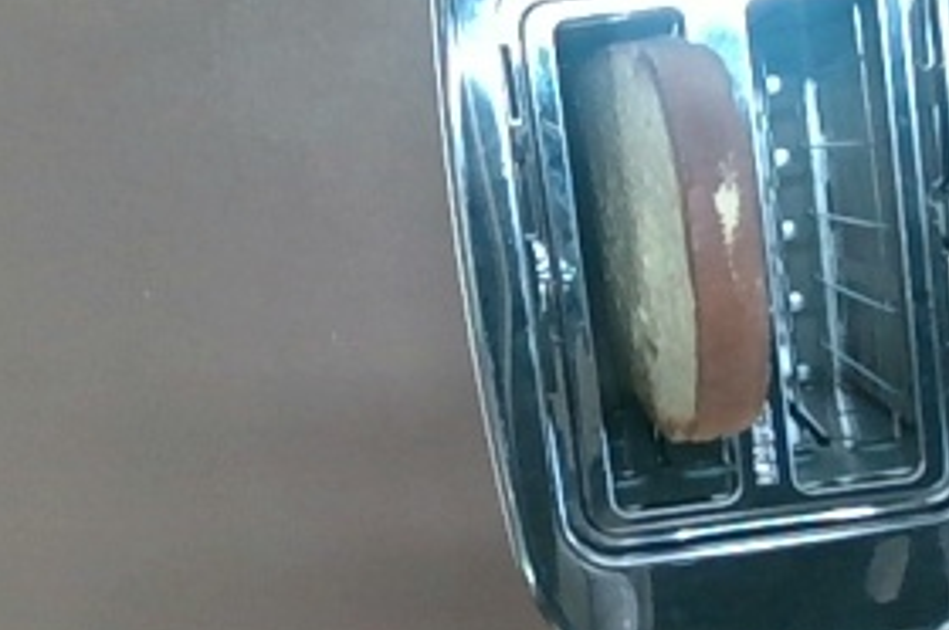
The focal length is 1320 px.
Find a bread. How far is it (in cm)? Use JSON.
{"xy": [662, 116], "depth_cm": 31.5}
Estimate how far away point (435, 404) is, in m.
0.557
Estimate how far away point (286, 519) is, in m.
0.566
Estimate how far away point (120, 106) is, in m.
0.541
